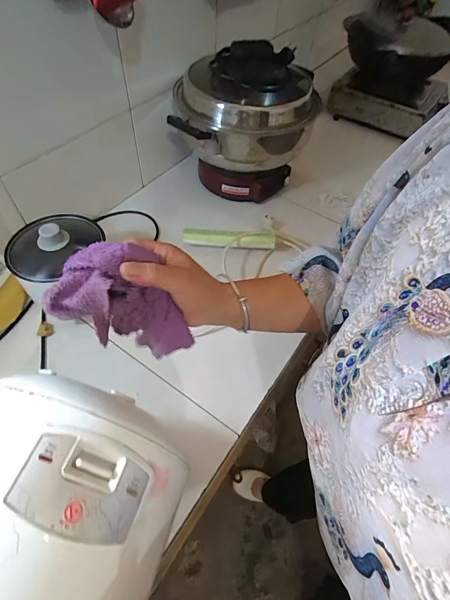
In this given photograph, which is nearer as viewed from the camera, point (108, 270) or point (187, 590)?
point (108, 270)

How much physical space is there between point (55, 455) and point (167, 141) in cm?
81.8

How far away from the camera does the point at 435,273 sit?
0.23 meters

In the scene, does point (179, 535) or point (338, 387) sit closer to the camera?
point (338, 387)

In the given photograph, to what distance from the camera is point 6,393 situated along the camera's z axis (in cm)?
32.9

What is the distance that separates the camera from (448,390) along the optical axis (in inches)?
8.03

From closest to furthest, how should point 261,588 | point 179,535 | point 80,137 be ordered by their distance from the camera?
point 179,535, point 80,137, point 261,588

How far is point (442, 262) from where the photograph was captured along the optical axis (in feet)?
0.75

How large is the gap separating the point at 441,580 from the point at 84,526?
25.6 centimetres

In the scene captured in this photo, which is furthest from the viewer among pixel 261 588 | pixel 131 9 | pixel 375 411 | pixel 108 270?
pixel 261 588

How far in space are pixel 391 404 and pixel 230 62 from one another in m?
0.80

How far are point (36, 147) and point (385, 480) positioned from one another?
2.694 feet

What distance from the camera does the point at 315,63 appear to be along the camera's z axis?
1371mm

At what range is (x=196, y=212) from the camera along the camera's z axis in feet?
2.96

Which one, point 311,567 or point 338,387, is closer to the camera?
point 338,387

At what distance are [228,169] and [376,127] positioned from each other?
617mm

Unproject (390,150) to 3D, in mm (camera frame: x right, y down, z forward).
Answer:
(530, -478, 1071)

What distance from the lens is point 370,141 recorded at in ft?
3.58

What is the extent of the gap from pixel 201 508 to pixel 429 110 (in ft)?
4.21

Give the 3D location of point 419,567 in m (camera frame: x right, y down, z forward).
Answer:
(0.117, 0.161, 0.201)

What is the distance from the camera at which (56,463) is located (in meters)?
0.29

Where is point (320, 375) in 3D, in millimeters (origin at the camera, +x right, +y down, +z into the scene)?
(98, 77, 344)

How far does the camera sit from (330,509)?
343 mm
